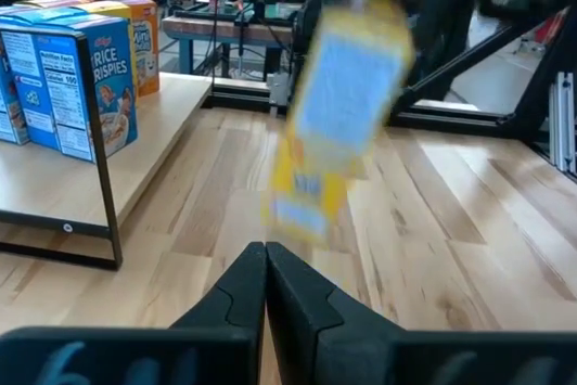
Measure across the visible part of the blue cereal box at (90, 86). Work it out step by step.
True span ≈ 7.8 cm
Opposite edges: (49, 95), (131, 78)
Apparent span = √((131 - 49)² + (95 - 78)²) = 84 px
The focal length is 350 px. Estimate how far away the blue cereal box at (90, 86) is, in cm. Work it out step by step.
Depth = focal length × true span / apparent span = 350 × 7.8 / 84 = 32.5 cm
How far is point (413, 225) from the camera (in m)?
0.364
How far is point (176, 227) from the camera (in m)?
0.338
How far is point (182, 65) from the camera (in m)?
1.689
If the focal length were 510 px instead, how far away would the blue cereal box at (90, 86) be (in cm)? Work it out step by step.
Depth = focal length × true span / apparent span = 510 × 7.8 / 84 = 47.4 cm
